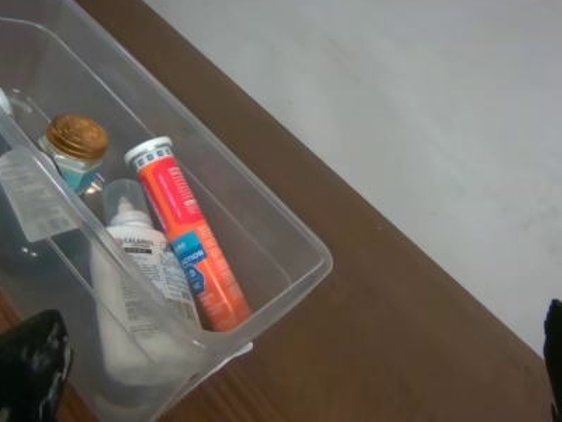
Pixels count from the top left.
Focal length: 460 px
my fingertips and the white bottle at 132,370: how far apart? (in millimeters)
169 millimeters
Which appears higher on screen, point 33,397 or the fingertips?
the fingertips
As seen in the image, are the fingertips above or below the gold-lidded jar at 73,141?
below
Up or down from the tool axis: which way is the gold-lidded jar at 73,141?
down
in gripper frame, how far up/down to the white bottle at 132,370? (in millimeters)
down by 117 millimeters
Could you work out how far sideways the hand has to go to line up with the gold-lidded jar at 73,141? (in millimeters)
left by 151 millimeters
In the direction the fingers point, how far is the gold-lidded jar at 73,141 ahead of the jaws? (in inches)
8.7 inches
